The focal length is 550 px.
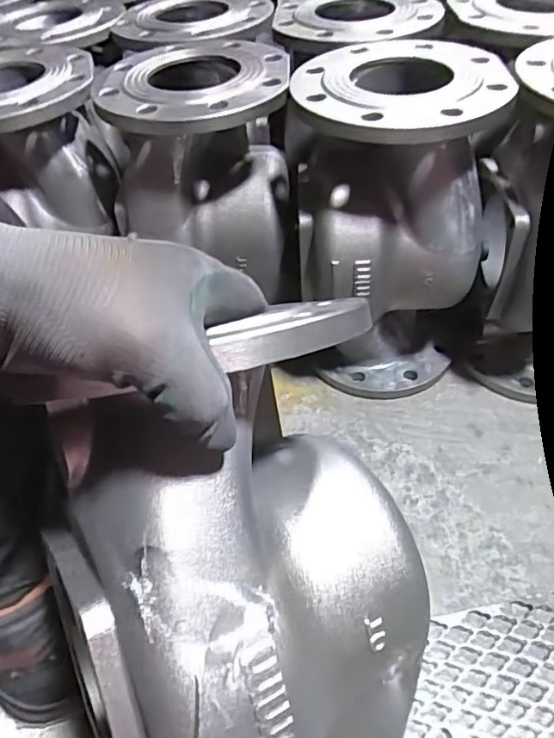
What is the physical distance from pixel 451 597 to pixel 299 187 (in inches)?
18.29

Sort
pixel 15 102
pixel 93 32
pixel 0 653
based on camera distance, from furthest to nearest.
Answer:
pixel 93 32, pixel 15 102, pixel 0 653

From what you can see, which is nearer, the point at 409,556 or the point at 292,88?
the point at 409,556

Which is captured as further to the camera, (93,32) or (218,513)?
(93,32)

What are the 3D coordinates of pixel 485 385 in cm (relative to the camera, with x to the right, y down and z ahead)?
(26.9, 2.2, 71.4)

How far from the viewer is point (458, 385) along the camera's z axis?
734 mm

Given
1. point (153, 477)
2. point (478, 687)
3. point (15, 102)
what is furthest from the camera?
point (15, 102)

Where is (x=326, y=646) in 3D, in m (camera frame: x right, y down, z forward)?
(0.026, 0.147, 0.292)

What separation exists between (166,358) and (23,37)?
72.9 cm

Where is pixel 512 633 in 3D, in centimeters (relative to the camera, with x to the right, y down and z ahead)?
(22.4, 25.1, 52.6)

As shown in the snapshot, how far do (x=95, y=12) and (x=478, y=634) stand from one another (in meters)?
0.89

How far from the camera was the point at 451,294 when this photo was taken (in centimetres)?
63.0

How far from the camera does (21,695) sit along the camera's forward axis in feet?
1.53

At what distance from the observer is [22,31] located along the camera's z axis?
731 millimetres

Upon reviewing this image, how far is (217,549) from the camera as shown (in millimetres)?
258

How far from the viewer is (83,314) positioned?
0.664 ft

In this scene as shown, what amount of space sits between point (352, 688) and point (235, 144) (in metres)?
0.53

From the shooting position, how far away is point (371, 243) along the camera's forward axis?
568 millimetres

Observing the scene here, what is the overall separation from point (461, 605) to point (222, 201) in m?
0.49

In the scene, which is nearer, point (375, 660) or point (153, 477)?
point (153, 477)

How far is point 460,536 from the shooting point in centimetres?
60.1

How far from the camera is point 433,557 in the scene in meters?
0.59
